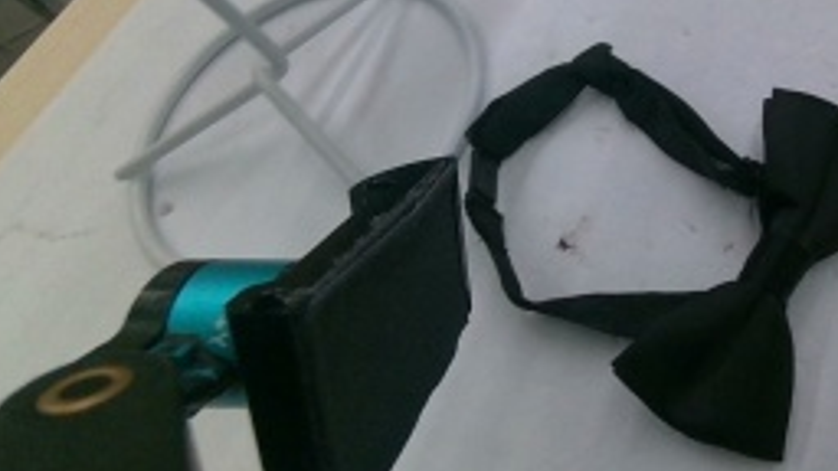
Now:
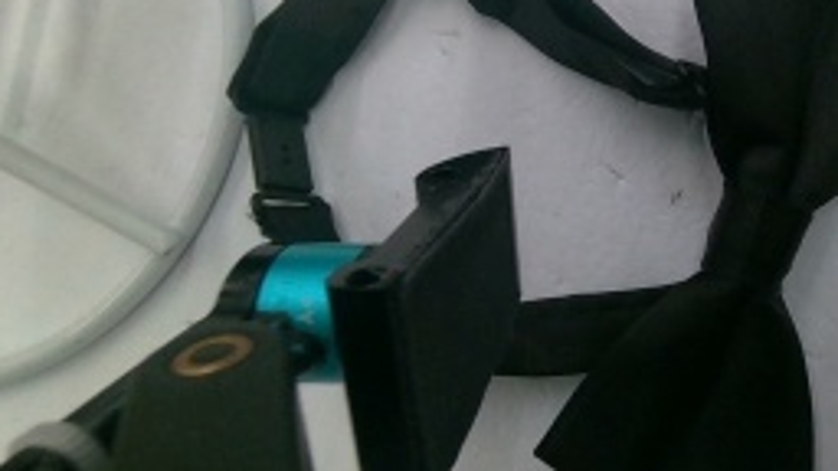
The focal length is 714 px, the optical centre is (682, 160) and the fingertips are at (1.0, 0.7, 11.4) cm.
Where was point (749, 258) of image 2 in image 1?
[769, 273]
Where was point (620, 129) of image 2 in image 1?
[700, 202]
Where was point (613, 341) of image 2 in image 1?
[660, 317]
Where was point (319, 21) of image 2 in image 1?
[528, 106]
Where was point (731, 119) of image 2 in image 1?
[772, 191]
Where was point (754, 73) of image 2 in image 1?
[791, 165]
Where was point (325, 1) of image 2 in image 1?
[535, 96]
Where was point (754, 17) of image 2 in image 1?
[796, 136]
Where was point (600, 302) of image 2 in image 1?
[662, 296]
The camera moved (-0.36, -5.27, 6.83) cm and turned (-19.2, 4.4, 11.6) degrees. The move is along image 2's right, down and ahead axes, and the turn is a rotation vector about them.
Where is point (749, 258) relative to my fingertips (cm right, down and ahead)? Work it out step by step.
Match in image 1: (769, 273)
Lens distortion: small
With the camera's turn undone = (769, 273) rotated by (19.2, -4.4, -11.6) degrees = (711, 19)
Parallax in y = 19 - 258 = -239 px
Pixels from centre = 19 - 160 = -141 px
Depth = (focal length × move down - pixels from centre × move ahead) / parallax = (714 × (-5.27) - (-141) × 6.83) / (-239) = (-3762.78 - (-963.03)) / (-239) = -2799.75 / (-239) = 11.7 cm
Right of the camera = (x - centre x) × depth / focal length = (749 - 682) × 11.7 / 714 = 1.1 cm
Down from the camera = (y - centre y) × depth / focal length = (258 - 160) × 11.7 / 714 = 1.6 cm
From the fingertips = (right, down, depth) - fingertips = (1.1, 1.6, 11.7) - (1.0, 0.7, 11.4) = (0.1, 0.9, 0.3) cm
Between the fingers? yes
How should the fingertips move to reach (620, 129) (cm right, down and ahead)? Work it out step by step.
Match in image 1: (700, 202)
Lens distortion: small
With the camera's turn undone = (700, 202) rotated by (19.2, -4.4, -11.6) degrees = (628, -40)
Parallax in y = -40 - 129 = -169 px
Pixels from centre = -40 - 160 = -200 px
Depth = (focal length × move down - pixels from centre × move ahead) / parallax = (714 × (-5.27) - (-200) × 6.83) / (-169) = (-3762.78 - (-1366)) / (-169) = -2396.78 / (-169) = 14.2 cm
Right of the camera = (x - centre x) × depth / focal length = (620 - 682) × 14.2 / 714 = -1.2 cm
Down from the camera = (y - centre y) × depth / focal length = (129 - 160) × 14.2 / 714 = -0.6 cm
From the fingertips = (right, down, depth) - fingertips = (-1.2, -0.6, 14.2) - (1.0, 0.7, 11.4) = (-2.2, -1.3, 2.8) cm
Between the fingers? no
